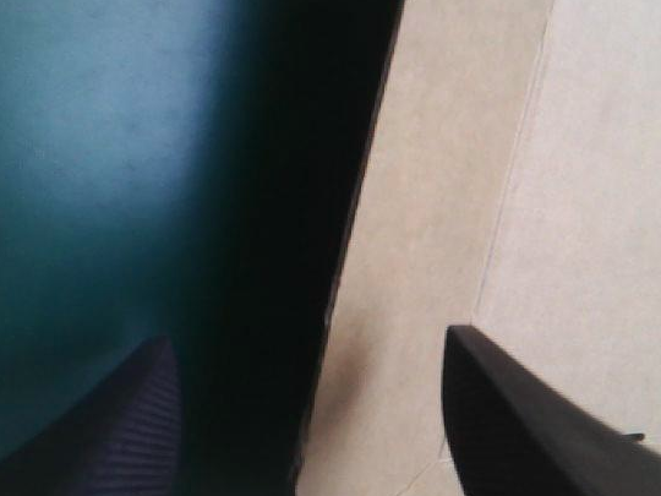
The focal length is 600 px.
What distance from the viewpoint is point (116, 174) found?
12.9 centimetres

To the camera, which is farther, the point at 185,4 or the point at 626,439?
the point at 185,4

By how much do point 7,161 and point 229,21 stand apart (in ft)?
0.187

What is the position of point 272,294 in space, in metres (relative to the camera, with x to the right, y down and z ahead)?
(-0.015, 0.012, 0.158)

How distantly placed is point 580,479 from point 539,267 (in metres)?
0.145

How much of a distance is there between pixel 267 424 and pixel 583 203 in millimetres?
131

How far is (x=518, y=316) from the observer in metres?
0.207

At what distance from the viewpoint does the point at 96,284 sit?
132 mm

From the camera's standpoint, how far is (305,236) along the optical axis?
0.160 metres

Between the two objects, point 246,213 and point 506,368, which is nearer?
point 506,368

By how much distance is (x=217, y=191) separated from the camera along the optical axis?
143mm

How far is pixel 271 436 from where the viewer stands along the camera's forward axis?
16.7 cm

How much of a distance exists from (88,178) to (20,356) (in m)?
0.040

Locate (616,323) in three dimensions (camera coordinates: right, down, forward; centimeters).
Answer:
(11.0, 2.9, 24.3)

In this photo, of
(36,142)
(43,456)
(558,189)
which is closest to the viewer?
(43,456)

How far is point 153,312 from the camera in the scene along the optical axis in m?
0.140

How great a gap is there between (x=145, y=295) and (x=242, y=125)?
4.6cm

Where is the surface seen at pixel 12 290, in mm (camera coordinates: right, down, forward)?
(-65, 9, 123)

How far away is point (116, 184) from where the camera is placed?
0.130m

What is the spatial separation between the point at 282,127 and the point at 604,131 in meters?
0.124

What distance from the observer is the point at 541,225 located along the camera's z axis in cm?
20.4

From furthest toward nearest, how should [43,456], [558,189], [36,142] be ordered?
1. [558,189]
2. [36,142]
3. [43,456]

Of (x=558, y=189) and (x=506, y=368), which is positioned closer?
(x=506, y=368)
